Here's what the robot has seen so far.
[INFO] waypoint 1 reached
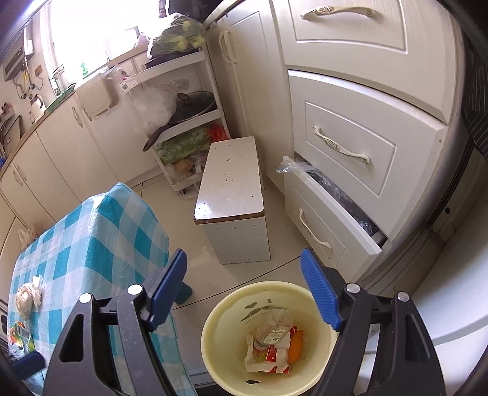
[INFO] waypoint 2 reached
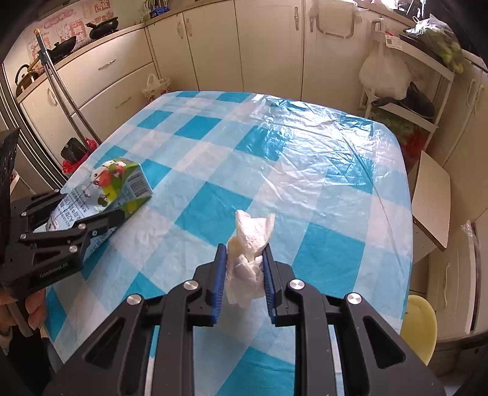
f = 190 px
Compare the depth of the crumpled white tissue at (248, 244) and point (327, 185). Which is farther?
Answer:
point (327, 185)
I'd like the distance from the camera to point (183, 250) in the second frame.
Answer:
152 millimeters
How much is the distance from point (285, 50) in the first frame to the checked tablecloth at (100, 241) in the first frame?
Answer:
483 millimeters
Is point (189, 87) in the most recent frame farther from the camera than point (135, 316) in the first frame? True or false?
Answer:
true
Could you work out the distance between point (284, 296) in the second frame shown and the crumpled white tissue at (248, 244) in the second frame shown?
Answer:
46 millimeters
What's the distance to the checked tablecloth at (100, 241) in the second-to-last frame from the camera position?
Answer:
228 millimeters
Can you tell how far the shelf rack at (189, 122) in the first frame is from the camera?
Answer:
708 millimeters
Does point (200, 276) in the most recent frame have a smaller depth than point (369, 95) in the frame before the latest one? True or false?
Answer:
true
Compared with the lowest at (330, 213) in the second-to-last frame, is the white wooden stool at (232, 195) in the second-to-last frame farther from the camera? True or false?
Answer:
true
